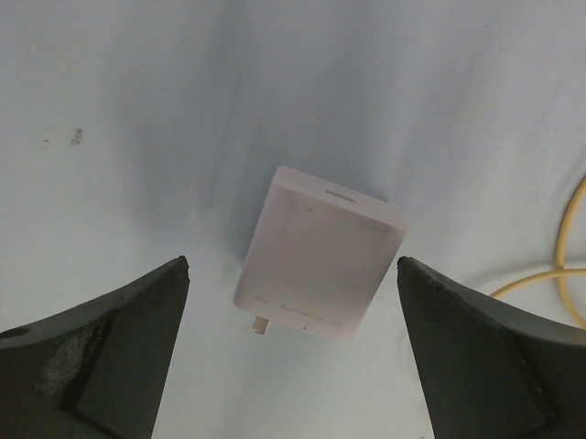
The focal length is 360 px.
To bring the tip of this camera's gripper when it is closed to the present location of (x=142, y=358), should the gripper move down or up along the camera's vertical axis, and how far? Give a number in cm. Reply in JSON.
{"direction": "down", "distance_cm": 2.3}

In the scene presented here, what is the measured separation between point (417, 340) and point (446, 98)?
9.4 centimetres

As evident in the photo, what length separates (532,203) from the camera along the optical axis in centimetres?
15.4

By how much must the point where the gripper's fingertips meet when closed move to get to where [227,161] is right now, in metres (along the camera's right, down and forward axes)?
(-0.028, -0.044, 0.004)

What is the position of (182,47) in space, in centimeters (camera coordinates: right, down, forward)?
(-4.4, -6.8, 13.8)

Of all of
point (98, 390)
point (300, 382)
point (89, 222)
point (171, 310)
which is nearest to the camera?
point (98, 390)

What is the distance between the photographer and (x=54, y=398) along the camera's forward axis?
6.9cm

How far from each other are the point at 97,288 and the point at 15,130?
0.265 feet

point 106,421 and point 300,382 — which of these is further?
point 300,382

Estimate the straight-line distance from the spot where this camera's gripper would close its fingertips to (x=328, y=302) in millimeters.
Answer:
22

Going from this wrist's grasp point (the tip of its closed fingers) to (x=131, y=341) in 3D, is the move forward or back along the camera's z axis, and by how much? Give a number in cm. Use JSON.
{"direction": "back", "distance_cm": 5.0}

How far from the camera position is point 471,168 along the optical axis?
15.0 centimetres

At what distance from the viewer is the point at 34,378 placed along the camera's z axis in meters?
0.063

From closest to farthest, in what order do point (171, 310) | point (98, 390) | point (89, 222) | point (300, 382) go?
point (98, 390), point (171, 310), point (89, 222), point (300, 382)

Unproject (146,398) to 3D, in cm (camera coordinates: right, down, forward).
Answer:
(-4.6, 5.4, 10.8)

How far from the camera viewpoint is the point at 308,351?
18.8 cm

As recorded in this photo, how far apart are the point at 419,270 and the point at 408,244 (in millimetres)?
41

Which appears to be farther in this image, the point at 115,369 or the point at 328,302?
the point at 328,302

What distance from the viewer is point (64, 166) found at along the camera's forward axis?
0.516ft

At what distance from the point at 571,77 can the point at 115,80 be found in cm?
17.9

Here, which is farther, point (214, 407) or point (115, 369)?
point (214, 407)

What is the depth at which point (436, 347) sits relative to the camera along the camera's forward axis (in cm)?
10.7

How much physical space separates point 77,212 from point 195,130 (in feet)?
0.231

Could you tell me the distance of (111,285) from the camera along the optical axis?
178 mm

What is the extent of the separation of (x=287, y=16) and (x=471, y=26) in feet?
0.224

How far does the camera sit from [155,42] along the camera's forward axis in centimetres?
13.8

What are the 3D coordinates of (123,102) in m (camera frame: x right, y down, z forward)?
(-0.071, -0.049, 0.147)
